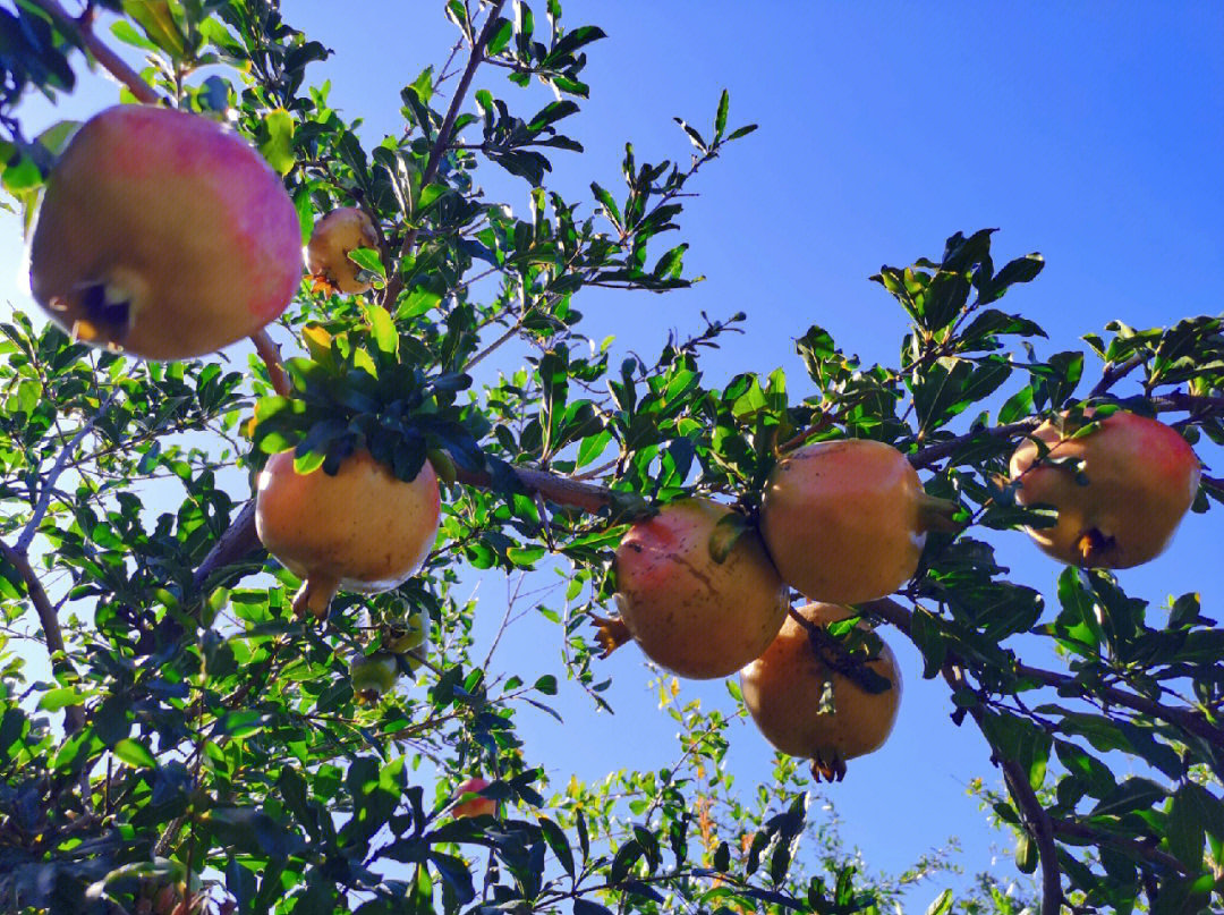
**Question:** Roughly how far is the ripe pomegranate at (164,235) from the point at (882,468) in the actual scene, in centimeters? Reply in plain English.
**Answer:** Estimated: 28.6 cm.

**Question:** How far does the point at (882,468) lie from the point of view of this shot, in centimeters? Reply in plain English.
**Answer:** That's 48.6 cm.

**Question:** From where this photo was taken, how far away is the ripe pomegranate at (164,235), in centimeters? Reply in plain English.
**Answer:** I'd estimate 39.4 cm.

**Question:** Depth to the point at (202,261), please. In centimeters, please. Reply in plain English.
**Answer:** It's roughly 40.1 cm from the lens.

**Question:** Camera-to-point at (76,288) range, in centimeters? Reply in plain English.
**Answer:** Looks like 40.1 cm.

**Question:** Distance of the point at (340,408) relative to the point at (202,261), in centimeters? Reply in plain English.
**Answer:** About 8.3 cm.

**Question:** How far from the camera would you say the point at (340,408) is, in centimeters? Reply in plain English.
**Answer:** It's about 46.0 cm away.

